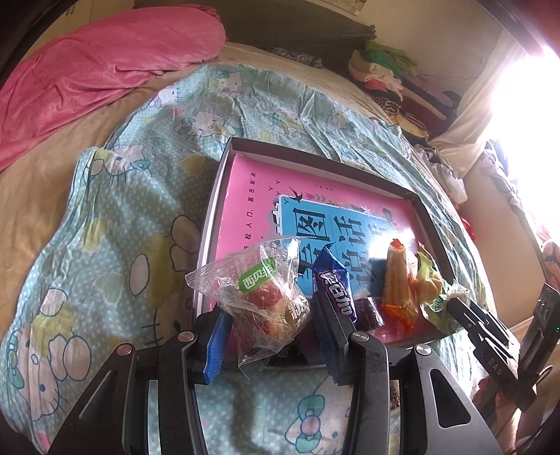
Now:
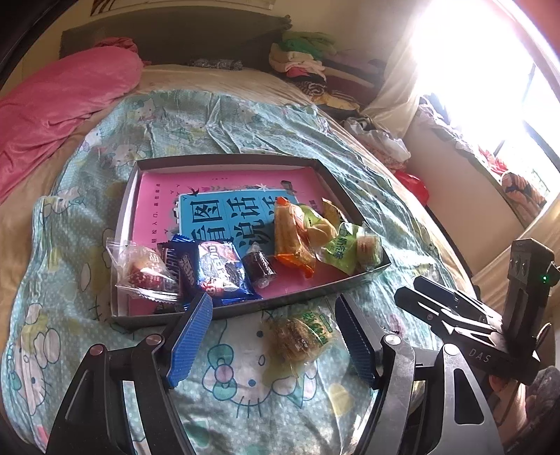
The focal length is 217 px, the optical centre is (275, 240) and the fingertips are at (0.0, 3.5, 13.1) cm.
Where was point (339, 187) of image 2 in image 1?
[434, 231]
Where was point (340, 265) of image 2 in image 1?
[439, 324]
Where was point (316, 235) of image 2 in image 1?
[429, 290]
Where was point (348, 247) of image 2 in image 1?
[444, 304]
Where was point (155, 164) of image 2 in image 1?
[253, 148]
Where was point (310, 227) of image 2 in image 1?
[427, 280]
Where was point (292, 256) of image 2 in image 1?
[399, 308]
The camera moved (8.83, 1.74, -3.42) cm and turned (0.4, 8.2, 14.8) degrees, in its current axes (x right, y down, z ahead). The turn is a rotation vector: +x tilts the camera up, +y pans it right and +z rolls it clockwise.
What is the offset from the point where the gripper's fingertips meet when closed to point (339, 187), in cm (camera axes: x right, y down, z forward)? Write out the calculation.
In image 1: (434, 231)
Lens distortion: too large to triangulate
Depth by eye ≈ 32.5 cm
Right of the camera ≈ 10.1 cm
Down from the camera ≈ -8.4 cm
Offset = (right, down, depth) - fingertips = (10.1, -8.4, 32.5) - (0.0, 3.5, 13.1) = (10.1, -11.9, 19.4) cm
Would the fingertips close on that exact spot? no
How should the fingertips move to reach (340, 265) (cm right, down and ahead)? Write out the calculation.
In image 1: (439, 324)
Lens distortion: too large to triangulate
Depth by eye ≈ 22.8 cm
Right of the camera ≈ 7.0 cm
Down from the camera ≈ 2.7 cm
Offset = (right, down, depth) - fingertips = (7.0, 2.7, 22.8) - (0.0, 3.5, 13.1) = (7.0, -0.8, 9.7) cm
Would the fingertips close on that exact spot? no
